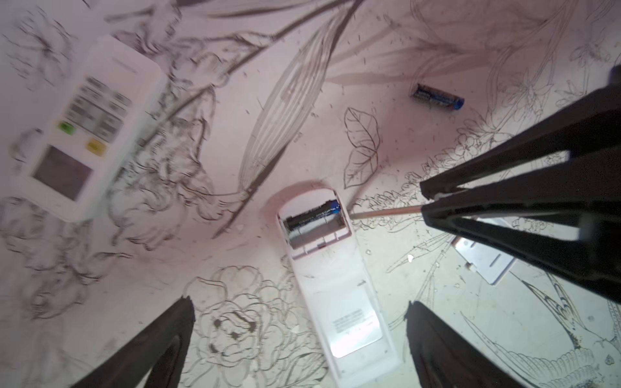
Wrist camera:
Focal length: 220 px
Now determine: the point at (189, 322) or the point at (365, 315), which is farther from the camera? point at (365, 315)
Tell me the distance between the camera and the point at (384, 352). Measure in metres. 0.175
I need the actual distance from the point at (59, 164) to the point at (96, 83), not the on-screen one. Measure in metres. 0.063
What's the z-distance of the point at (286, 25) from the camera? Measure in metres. 0.192
